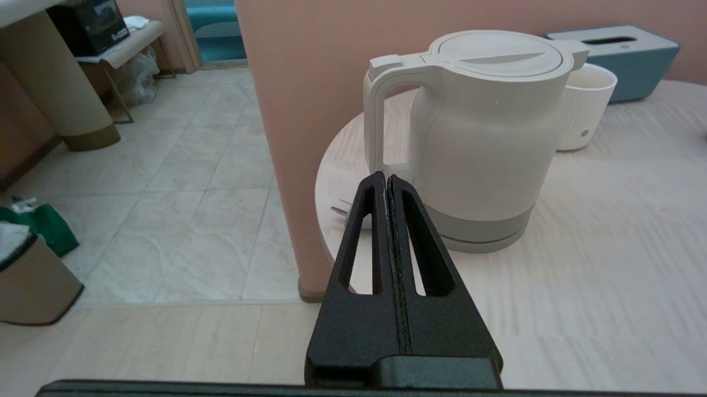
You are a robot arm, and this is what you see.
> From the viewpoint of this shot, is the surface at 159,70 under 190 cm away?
no
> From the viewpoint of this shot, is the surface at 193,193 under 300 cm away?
yes
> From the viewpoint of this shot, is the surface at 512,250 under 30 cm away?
no
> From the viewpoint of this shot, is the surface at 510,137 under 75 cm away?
yes
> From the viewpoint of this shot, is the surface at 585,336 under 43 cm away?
yes
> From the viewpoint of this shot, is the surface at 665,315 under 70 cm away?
yes
